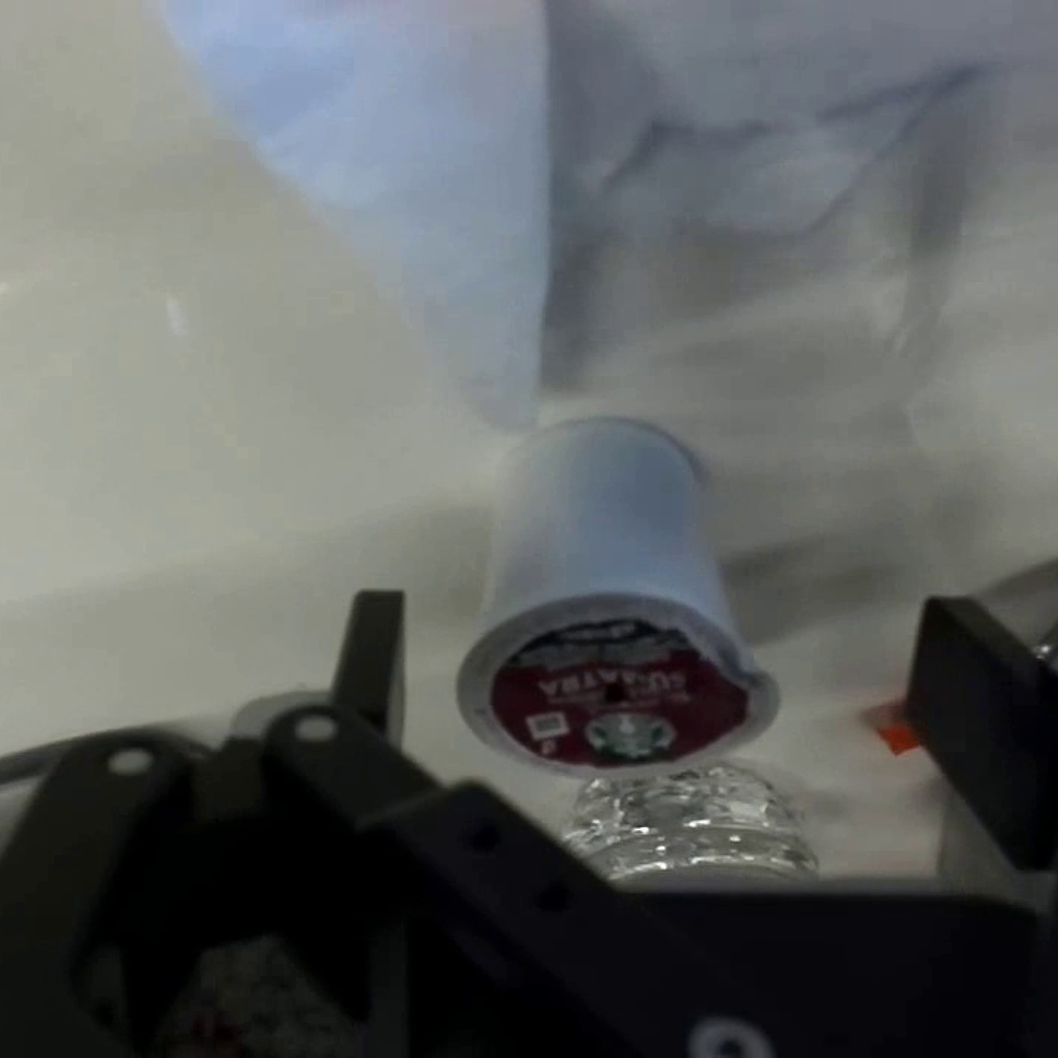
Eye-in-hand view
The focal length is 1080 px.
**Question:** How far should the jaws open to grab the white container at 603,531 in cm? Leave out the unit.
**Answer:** 4.3

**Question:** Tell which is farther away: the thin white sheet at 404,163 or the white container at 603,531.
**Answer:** white container

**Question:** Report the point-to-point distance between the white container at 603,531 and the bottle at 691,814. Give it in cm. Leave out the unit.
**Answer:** 13.6

